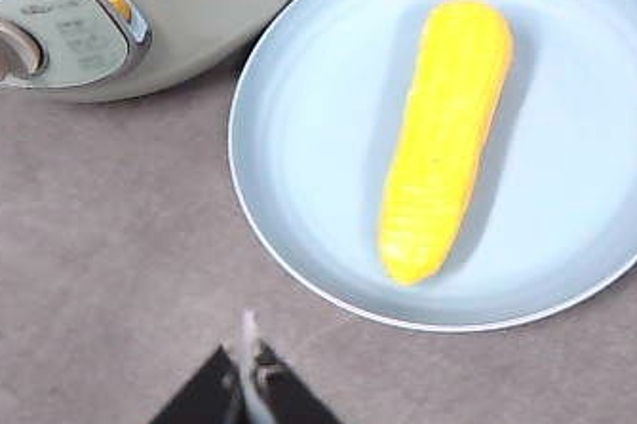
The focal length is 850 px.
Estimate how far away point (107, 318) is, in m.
0.405
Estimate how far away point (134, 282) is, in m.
0.410
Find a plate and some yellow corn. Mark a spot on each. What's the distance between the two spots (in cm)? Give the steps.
Plate: pixel (592, 153), depth ≈ 37.4 cm
Yellow corn: pixel (464, 57), depth ≈ 36.8 cm
Difference in the image plane ≈ 7.0 cm
Depth difference = 37.4 - 36.8 = 0.6 cm
Distance = √(difference in the image plane² + depth difference²) = √(7.0² + 0.6²) = 7.0 cm
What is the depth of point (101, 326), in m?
0.404
